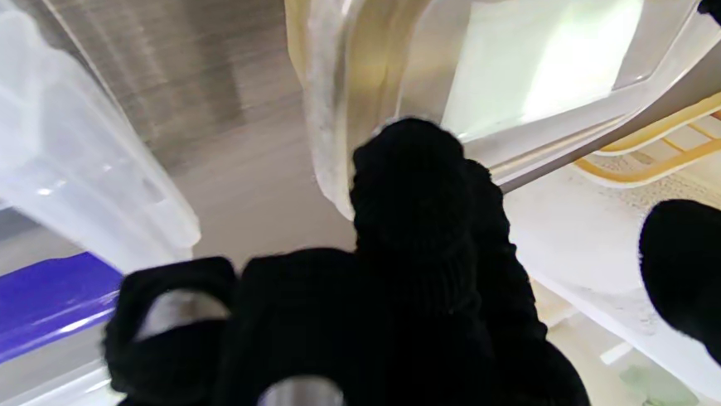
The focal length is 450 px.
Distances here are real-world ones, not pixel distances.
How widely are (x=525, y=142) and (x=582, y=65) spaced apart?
3.2 centimetres

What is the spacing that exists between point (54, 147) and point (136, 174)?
0.080 ft

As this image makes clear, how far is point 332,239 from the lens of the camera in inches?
11.46

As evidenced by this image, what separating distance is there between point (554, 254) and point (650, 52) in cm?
23.8

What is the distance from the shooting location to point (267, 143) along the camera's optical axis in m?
0.191

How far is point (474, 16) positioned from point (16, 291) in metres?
0.162

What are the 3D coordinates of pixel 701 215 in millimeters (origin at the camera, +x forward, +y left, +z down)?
(72, -58, 2)

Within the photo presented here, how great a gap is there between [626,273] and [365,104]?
33.0 cm

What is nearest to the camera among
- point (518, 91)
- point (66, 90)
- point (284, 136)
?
point (66, 90)

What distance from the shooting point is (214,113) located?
16.3cm

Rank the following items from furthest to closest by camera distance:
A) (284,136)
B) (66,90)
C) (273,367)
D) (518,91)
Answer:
(284,136), (518,91), (66,90), (273,367)

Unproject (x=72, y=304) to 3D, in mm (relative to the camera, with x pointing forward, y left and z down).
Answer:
(151, 90, 31)

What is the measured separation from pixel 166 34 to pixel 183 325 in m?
0.095

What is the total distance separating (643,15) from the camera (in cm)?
12.6

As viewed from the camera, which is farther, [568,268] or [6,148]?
[568,268]

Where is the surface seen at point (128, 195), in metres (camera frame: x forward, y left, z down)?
(0.089, 0.044, -0.002)

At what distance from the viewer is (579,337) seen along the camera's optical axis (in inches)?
12.55

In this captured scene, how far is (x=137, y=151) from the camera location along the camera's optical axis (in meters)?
0.094

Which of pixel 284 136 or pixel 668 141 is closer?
pixel 284 136

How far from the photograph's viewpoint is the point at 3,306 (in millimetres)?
152

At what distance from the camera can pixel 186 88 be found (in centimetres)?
14.8

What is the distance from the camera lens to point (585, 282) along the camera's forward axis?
34.1 centimetres

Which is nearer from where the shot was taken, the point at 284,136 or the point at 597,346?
the point at 284,136
